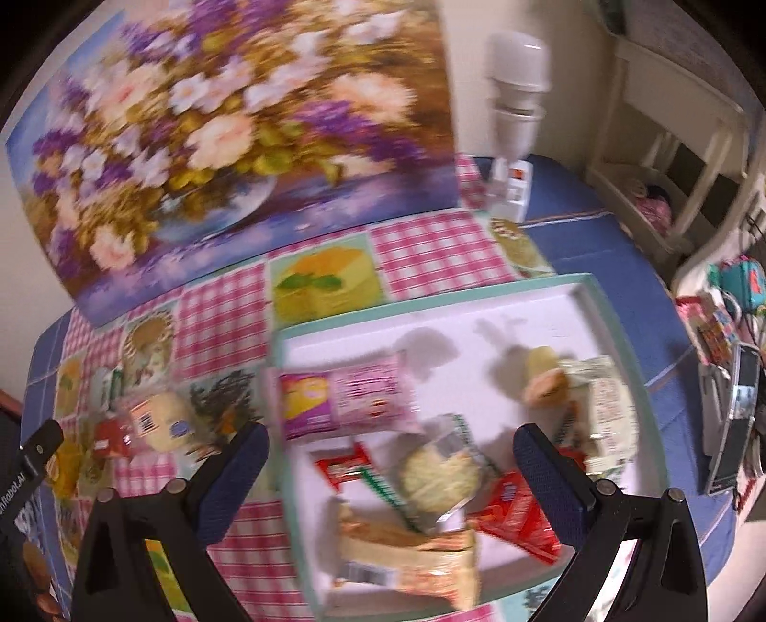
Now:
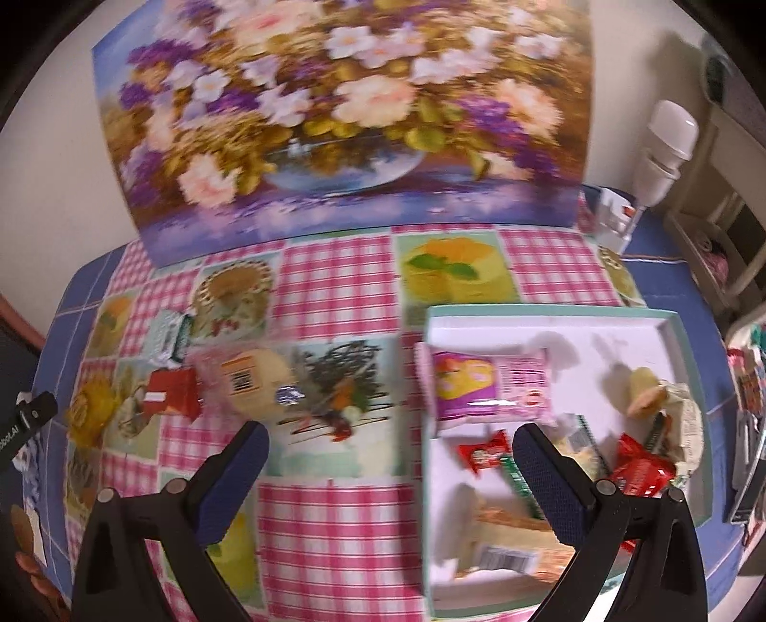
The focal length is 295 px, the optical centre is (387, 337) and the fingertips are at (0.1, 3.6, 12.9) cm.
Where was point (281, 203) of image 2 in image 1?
[171, 254]
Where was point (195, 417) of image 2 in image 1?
[131, 457]
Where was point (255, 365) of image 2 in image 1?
[153, 408]
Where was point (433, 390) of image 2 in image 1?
[279, 412]
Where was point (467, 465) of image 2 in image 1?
[327, 479]
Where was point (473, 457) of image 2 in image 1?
[328, 472]
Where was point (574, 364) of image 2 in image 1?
[451, 358]
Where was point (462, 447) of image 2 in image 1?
[320, 462]
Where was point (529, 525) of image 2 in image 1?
[387, 539]
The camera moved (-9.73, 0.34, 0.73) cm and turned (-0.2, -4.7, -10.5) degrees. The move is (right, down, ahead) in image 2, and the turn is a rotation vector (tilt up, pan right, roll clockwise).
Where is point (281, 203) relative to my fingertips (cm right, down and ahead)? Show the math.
Same point in image 1: (171, 254)
Lens distortion: too large to triangulate
Estimated depth ≈ 28.5 cm
Right of the camera ≈ -11.7 cm
Down from the camera ≈ -14.7 cm
Offset = (right, down, depth) − fingertips = (-11.7, -14.7, 28.5) − (0.1, 3.6, 12.9) = (-11.8, -18.3, 15.6) cm
Would closing now pinch that exact spot? no
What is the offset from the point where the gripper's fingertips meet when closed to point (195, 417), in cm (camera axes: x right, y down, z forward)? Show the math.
Same point in image 1: (131, 457)
Lens distortion: too large to triangulate
Estimated depth ≈ 21.8 cm
Right of the camera ≈ -17.5 cm
Down from the camera ≈ 7.3 cm
Offset = (right, down, depth) − fingertips = (-17.5, 7.3, 21.8) − (0.1, 3.6, 12.9) = (-17.6, 3.7, 8.9) cm
Would closing now pinch that exact spot? no
